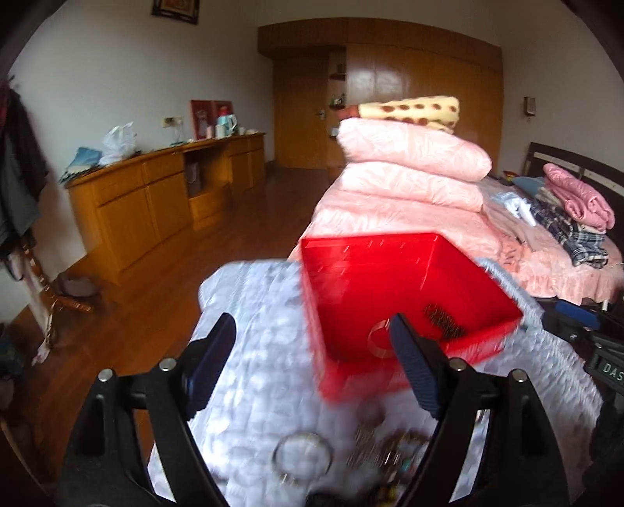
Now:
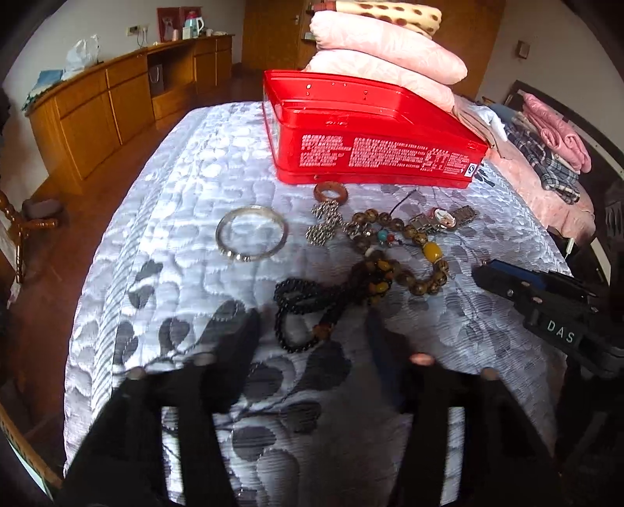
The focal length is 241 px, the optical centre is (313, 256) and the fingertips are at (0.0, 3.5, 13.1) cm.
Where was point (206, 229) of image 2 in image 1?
[261, 451]
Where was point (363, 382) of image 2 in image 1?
out of view
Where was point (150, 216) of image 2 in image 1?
[207, 427]
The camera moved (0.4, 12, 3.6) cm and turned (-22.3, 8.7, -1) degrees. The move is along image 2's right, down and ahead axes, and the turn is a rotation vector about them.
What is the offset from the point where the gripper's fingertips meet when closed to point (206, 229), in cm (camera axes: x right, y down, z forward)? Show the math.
Same point in image 1: (261, 451)
Lens distortion: too large to triangulate
Estimated depth: about 16.5 cm
Right of the camera: about -8.0 cm
Down from the camera: about -2.0 cm
From the fingertips = (right, down, depth) - fingertips = (-8.0, -2.0, 16.5) - (0.0, 3.5, 13.1) = (-8.0, -5.5, 3.4) cm
Between the fingers? no
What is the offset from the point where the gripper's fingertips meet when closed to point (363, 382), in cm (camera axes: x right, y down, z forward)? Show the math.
Same point in image 1: out of view, so can't triangulate
Estimated depth: about 11.4 cm
Right of the camera: about 2.6 cm
Down from the camera: about 6.7 cm
From the fingertips = (right, down, depth) - fingertips = (2.6, 6.7, 11.4) - (0.0, 3.5, 13.1) = (2.6, 3.2, -1.7) cm
Between the fingers? no
